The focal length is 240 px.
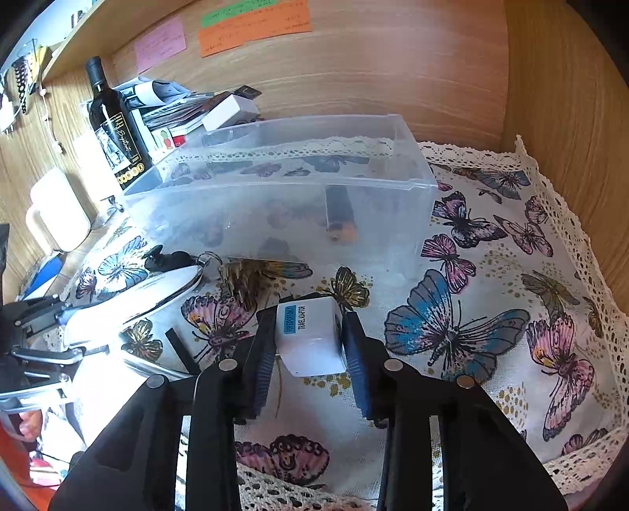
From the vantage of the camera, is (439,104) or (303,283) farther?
(439,104)

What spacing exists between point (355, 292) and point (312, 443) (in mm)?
99

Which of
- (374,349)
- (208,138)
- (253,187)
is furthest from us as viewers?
(208,138)

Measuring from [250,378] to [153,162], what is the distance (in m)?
0.42

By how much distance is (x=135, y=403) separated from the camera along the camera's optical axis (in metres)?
0.05

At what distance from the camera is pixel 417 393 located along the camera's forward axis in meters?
0.06

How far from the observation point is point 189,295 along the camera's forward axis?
176 mm

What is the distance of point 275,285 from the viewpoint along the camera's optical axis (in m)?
0.17

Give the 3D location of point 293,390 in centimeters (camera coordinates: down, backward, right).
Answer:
(7.0, -11.9, -0.8)

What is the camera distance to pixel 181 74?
0.32m

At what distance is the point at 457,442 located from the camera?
0.04m

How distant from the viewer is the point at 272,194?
13.8cm

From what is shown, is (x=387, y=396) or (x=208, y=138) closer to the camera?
(x=387, y=396)

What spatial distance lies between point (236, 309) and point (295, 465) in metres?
0.11

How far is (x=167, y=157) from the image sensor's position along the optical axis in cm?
22.4

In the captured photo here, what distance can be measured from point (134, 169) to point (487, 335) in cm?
46.9

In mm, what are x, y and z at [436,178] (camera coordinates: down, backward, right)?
(-98, -250, 153)
